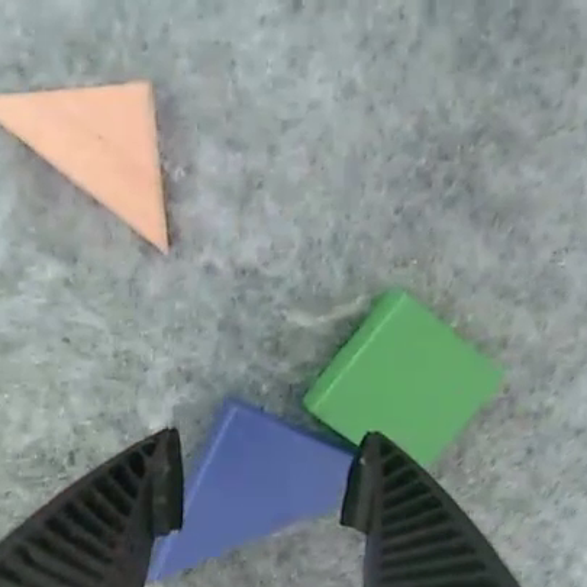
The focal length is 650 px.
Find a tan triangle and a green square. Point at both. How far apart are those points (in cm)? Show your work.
Tan triangle: pixel (99, 144), depth ~ 13.2 cm
Green square: pixel (405, 376), depth ~ 15.5 cm
Gap in the image plane ~ 8.3 cm
Depth gap = 15.5 - 13.2 = 2.3 cm
Distance = sqrt(gap in the image plane**2 + depth gap**2) = sqrt(8.3**2 + 2.3**2) = 8.6 cm
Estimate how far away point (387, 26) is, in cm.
14.6
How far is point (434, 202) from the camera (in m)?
0.158
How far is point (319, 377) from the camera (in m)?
0.157
